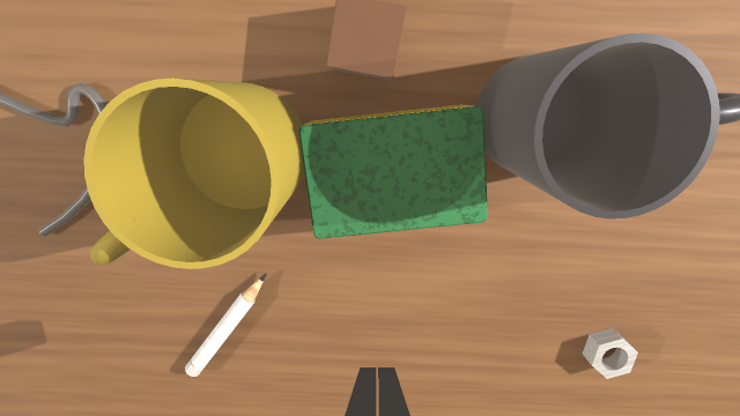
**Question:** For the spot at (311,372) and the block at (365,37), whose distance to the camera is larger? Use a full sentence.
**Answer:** Out of the spot at (311,372) and the block at (365,37), the one further from the camera is the spot at (311,372).

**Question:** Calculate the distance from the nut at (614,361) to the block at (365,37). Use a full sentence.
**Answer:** The nut at (614,361) and the block at (365,37) are 255 mm apart.

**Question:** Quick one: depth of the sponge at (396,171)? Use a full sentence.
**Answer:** Relative to the camera, the sponge at (396,171) sits at a depth of 229 mm.

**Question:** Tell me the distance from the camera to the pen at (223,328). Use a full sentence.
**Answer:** The camera is separated from the pen at (223,328) by 283 mm.

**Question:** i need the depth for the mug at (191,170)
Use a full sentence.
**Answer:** Measured from the camera, the mug at (191,170) is 263 mm away.

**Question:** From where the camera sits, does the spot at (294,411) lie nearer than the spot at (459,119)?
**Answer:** no

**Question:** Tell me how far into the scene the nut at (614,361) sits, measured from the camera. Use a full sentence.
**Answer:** From the viewpoint of this photo, the nut at (614,361) is 294 mm away.

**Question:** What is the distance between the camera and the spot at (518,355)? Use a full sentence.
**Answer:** From where the picture was taken, the spot at (518,355) is about 299 mm away.

